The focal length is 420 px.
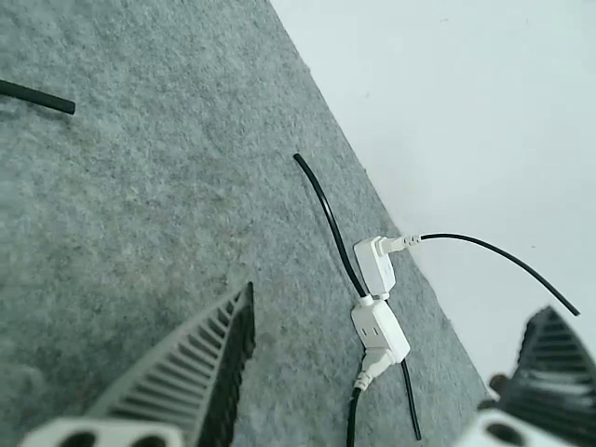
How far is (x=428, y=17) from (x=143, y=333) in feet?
1.179

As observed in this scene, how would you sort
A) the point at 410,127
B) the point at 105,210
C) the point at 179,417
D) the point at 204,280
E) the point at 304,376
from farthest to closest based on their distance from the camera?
the point at 410,127 > the point at 304,376 > the point at 204,280 > the point at 105,210 > the point at 179,417

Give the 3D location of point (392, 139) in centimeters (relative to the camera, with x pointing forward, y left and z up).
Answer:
(43.2, -9.9, 8.9)

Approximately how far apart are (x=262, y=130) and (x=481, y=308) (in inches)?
13.26

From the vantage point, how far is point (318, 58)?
1.356 feet

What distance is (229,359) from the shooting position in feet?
0.321

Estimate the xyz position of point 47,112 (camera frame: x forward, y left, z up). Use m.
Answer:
(0.152, 0.090, 0.041)

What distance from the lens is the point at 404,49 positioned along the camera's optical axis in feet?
1.299

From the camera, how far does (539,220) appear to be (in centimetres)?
41.5

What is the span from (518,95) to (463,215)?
128 mm

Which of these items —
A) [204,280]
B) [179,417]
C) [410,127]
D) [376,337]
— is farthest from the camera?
[410,127]

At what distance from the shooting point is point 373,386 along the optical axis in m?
0.273

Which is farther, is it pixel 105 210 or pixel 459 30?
pixel 459 30

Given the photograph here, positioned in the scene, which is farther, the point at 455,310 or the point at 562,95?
the point at 455,310

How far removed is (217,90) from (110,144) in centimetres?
8.3

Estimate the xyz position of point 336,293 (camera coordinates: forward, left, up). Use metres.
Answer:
(0.269, -0.026, -0.044)

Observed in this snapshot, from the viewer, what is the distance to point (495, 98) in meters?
0.388

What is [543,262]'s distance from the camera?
16.83 inches

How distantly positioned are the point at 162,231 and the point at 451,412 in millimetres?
306

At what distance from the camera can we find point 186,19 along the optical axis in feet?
0.754

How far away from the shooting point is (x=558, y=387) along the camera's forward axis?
0.285 ft

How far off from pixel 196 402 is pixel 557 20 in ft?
1.322
